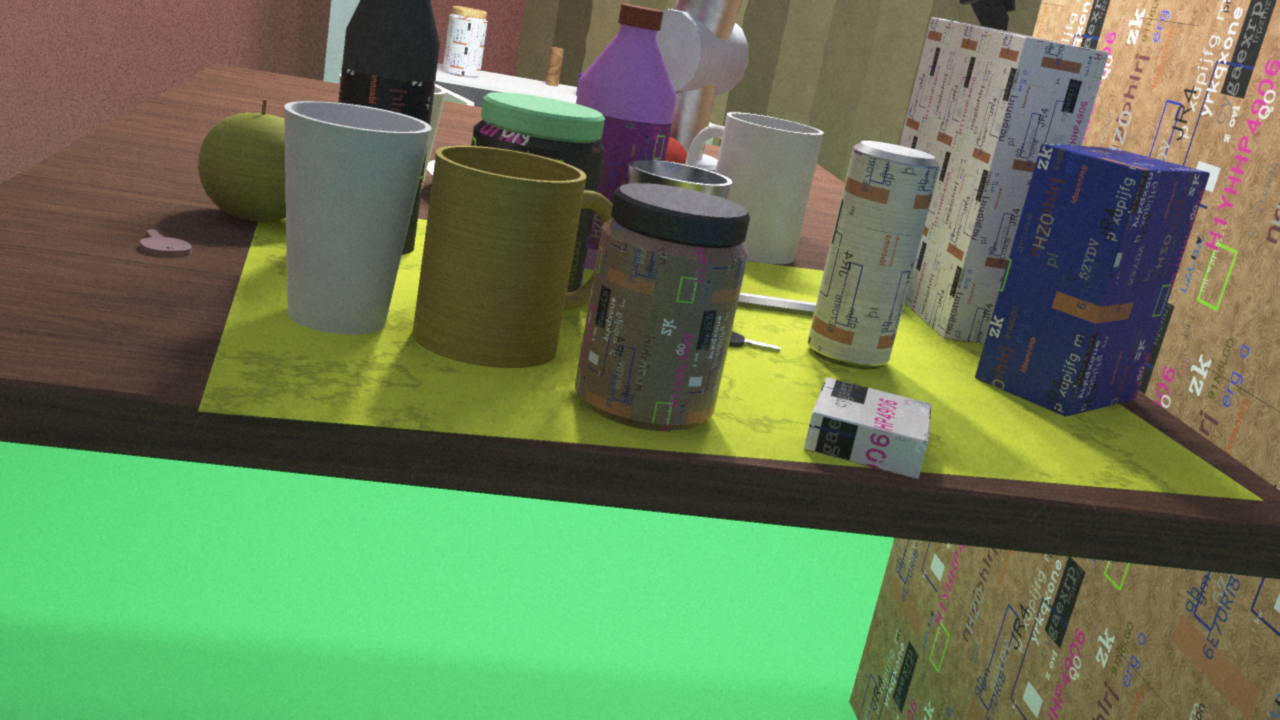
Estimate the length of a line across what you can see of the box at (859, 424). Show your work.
True size ≈ 5.7 cm
Edge pixels: (812, 412), (927, 442)
Apparent size = √((927 − 812)² + (442 − 412)²) = 119 px
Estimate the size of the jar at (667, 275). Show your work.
True size ≈ 11.9 cm
Edge pixels: (637, 427), (685, 189)
Apparent size = √((685 − 637)² + (427 − 189)²) = 243 px
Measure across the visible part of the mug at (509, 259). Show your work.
True size ≈ 7.8 cm
Edge pixels: (423, 248), (570, 267)
Apparent size = √((570 − 423)² + (267 − 248)²) = 148 px
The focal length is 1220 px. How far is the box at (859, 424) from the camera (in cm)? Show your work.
Depth = focal length × true size ÷ apparent size = 1220 × 5.7 ÷ 119 = 58.4 cm
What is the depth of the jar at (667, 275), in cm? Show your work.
Depth = focal length × true size ÷ apparent size = 1220 × 11.9 ÷ 243 = 59.7 cm
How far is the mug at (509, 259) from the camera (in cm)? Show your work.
Depth = focal length × true size ÷ apparent size = 1220 × 7.8 ÷ 148 = 64.3 cm
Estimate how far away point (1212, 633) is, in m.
1.110
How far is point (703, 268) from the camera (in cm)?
56.8
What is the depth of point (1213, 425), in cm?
114.6
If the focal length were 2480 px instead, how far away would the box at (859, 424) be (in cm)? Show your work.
Depth = focal length × true size ÷ apparent size = 2480 × 5.7 ÷ 119 = 118.8 cm
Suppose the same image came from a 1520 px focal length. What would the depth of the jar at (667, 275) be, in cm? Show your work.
Depth = focal length × true size ÷ apparent size = 1520 × 11.9 ÷ 243 = 74.4 cm
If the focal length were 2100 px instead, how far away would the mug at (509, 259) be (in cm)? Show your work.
Depth = focal length × true size ÷ apparent size = 2100 × 7.8 ÷ 148 = 110.7 cm
